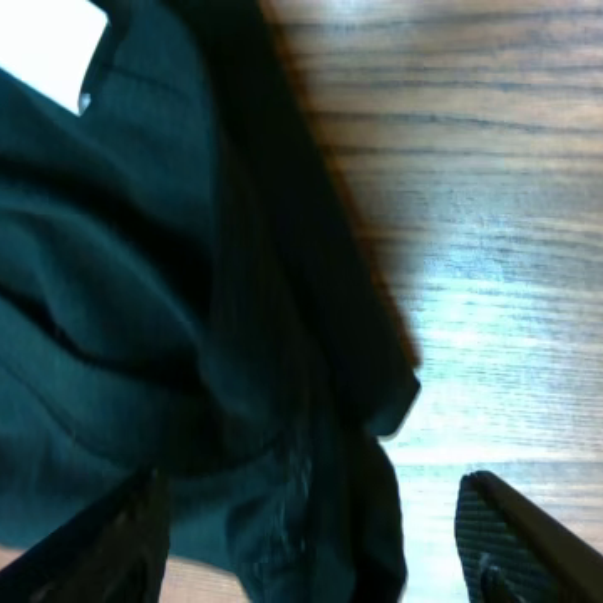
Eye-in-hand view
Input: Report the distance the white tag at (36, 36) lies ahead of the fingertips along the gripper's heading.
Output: 9.4 centimetres.
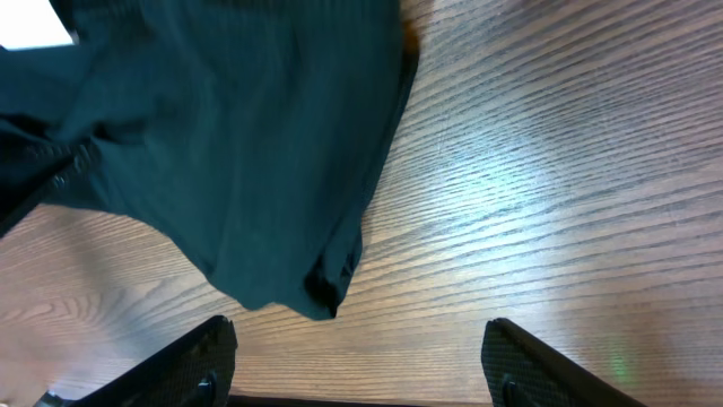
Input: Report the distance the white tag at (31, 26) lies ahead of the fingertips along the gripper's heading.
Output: 14.7 centimetres.
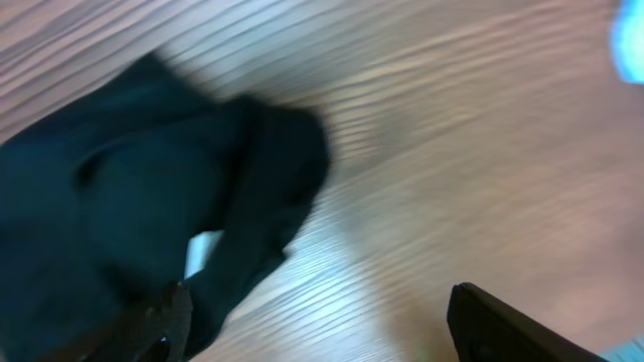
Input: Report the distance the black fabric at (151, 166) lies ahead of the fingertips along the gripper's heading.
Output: 15.7 centimetres.
